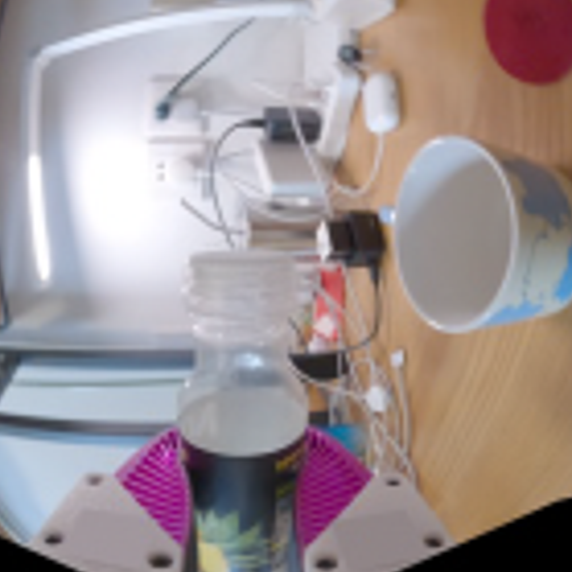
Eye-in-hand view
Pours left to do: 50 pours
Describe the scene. A gripper with purple ribbed fingers holds a clear, uncapped bottle with a dark label. Beside it, a white cup with a blue pattern stands on a wooden table, near a red round object. Behind them are tangled cables, chargers and wall sockets, with a bright light on the pale wall.
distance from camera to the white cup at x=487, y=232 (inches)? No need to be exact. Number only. 7
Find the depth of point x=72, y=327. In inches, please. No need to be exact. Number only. 21
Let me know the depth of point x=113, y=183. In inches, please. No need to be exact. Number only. 18
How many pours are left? There are 50 pours left to do.
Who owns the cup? Can't tell from the photo.
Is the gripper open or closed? Closed around a bottle.
